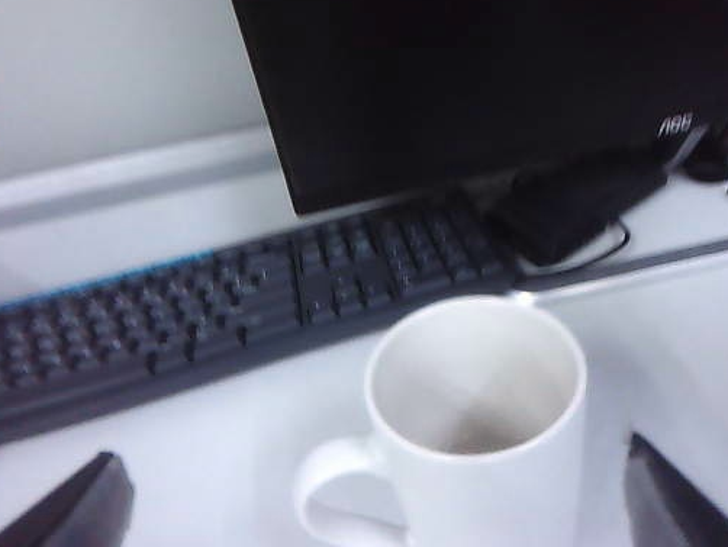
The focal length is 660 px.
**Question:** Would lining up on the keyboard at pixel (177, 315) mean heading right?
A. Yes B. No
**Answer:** B

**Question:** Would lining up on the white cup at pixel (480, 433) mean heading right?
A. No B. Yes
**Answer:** B

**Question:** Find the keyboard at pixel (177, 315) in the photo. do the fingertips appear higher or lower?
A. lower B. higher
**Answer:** A

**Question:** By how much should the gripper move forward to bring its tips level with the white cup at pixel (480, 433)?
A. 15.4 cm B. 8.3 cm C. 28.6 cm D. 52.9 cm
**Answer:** A

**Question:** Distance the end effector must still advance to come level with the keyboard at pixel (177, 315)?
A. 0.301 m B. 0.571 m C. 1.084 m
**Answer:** A

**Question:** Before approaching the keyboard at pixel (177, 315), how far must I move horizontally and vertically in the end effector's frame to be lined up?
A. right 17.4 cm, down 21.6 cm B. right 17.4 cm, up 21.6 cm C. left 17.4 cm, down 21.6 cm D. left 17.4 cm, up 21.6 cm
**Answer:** C

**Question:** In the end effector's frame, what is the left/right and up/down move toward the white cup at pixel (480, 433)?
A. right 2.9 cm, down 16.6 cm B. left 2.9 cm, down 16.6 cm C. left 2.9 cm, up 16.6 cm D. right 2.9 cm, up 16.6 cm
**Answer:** A

